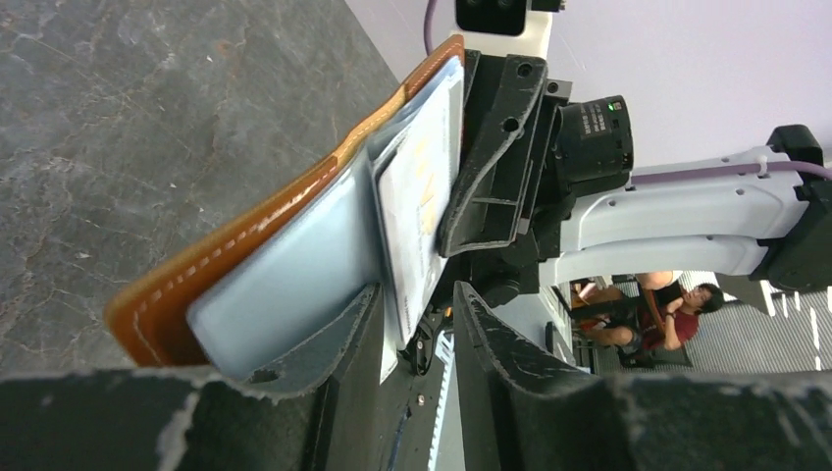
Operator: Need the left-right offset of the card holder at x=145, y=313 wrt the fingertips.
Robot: 5.1 cm left.
